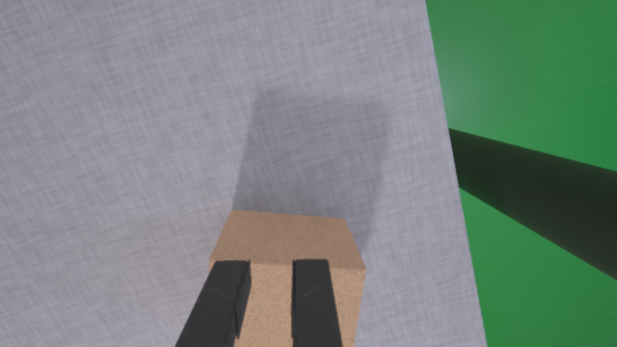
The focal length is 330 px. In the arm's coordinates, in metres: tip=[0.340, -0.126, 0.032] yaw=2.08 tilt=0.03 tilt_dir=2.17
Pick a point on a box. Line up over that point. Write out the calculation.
Box: pixel (274, 270)
Spot straight below the gripper: (279, 181)
Offset right in the image ~ -0.001 m
Offset up in the image ~ -0.027 m
Image right, in the arm's axes = (cos(yaw), sin(yaw)) = (cos(2.08), sin(2.08)) = (-0.487, 0.873)
Image up, in the arm's axes = (-sin(yaw), cos(yaw)) = (-0.873, -0.487)
Move = offset right * image right + offset up * image up = -0.001 * (-0.487, 0.873) + (-0.027) * (-0.873, -0.487) = (0.024, 0.012) m
Goal = tip + move = (0.340, -0.126) + (0.024, 0.012) = (0.364, -0.114) m
Distance to move = sqrt(0.024**2 + 0.012**2) = 0.027 m
Already lined up (within 0.02 m)? 0.027 >= 0.02, so no
